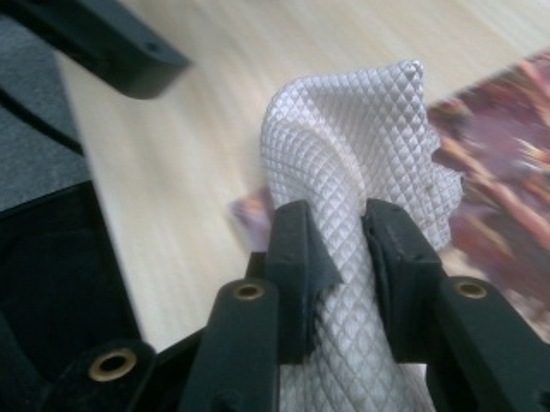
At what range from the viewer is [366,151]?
3.81 inches

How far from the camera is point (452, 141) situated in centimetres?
13.4

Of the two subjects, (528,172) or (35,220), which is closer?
(528,172)

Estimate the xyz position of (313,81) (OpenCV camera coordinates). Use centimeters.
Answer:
(1.1, -3.6, 10.7)

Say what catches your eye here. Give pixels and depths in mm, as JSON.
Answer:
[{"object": "white cloth", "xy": [351, 146], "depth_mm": 100}]

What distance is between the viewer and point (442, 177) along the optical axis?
3.85 inches

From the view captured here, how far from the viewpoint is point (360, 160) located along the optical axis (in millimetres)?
98

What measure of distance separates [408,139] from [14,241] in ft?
1.052

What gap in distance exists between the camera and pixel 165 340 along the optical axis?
11.3 centimetres

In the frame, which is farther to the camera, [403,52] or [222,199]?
[403,52]

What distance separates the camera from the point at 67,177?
0.899 m

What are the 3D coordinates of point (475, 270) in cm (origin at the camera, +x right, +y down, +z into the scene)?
(6.1, 2.0, 11.0)

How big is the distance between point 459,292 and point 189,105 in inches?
5.15

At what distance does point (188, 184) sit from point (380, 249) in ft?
0.278

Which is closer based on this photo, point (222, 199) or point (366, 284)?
point (366, 284)

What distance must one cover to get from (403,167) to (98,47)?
0.086 metres

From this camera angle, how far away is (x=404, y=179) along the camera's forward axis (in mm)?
92

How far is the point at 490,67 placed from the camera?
6.33 inches
